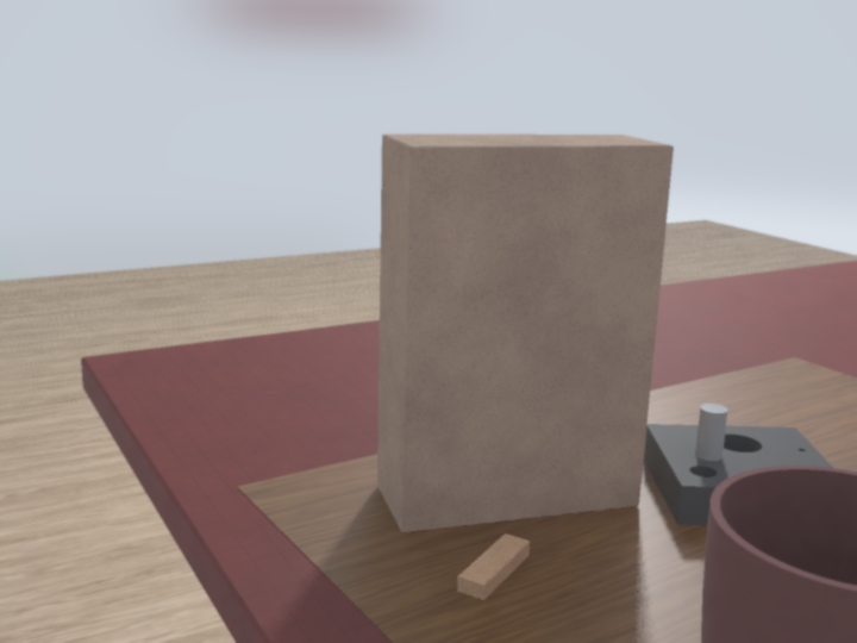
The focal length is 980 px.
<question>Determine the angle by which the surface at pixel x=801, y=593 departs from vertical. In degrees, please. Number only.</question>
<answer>1</answer>
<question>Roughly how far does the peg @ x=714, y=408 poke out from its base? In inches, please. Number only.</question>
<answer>1.2</answer>
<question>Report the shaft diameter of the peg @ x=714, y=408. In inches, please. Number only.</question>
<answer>0.6</answer>
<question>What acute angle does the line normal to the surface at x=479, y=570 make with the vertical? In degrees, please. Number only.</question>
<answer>0</answer>
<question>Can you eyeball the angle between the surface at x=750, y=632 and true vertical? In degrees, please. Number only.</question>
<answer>3</answer>
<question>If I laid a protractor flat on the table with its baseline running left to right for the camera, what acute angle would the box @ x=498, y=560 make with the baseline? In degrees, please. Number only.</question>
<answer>59</answer>
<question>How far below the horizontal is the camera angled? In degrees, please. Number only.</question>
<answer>16</answer>
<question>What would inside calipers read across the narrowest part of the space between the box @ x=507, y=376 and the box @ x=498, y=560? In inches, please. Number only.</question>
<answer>1.1</answer>
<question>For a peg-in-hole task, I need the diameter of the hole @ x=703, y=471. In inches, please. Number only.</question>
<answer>0.6</answer>
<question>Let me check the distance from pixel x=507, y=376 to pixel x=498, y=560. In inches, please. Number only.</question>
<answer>3.8</answer>
